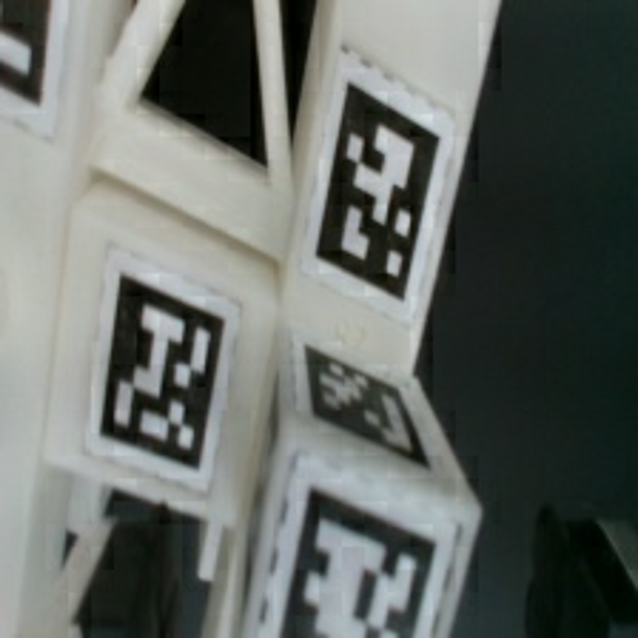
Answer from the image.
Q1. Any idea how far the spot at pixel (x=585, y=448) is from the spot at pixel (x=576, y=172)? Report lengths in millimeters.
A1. 74 mm

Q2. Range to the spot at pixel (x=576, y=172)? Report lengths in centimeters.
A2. 18.9 cm

